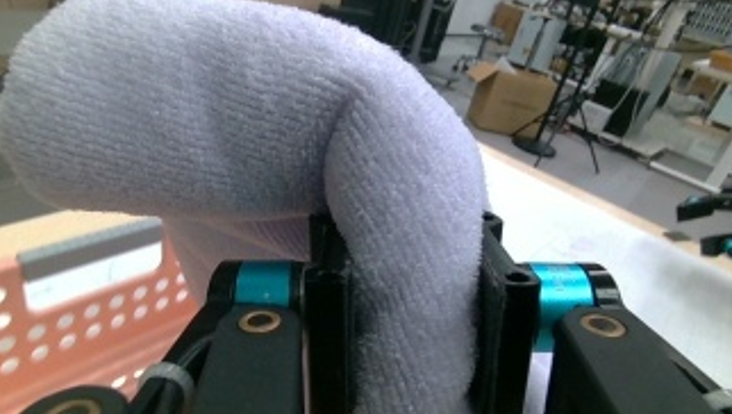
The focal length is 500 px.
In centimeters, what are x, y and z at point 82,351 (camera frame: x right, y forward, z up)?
(-17.0, 28.8, -8.7)

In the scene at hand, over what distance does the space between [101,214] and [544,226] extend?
0.51 metres

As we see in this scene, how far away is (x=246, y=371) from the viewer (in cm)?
6.0

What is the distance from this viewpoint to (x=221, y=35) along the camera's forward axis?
0.08m

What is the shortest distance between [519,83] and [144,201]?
122.42 inches

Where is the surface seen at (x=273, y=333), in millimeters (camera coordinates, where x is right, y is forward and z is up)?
(-13, 67, -17)

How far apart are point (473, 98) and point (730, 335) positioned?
2.81 m

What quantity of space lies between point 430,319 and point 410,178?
0.02 m

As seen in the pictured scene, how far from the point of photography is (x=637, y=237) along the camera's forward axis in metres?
0.68

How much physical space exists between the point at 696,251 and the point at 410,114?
2.613ft

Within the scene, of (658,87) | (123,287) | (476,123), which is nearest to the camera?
(123,287)

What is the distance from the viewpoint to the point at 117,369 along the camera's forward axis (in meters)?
0.30

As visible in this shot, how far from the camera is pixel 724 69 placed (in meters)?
3.11

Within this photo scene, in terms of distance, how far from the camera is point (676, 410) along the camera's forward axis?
0.183 ft

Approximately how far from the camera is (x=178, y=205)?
0.294 feet

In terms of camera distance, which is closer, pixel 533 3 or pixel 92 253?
pixel 92 253

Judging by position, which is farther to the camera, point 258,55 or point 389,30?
point 389,30

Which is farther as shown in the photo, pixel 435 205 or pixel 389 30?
pixel 389 30

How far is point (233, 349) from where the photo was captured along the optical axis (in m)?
0.06

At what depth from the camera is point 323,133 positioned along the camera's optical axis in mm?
83

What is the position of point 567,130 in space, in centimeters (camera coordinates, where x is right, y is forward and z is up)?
(138.8, 345.8, 52.5)

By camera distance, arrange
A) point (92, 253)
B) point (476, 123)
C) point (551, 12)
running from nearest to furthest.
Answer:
point (92, 253) < point (476, 123) < point (551, 12)

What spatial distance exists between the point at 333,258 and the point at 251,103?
0.03 metres
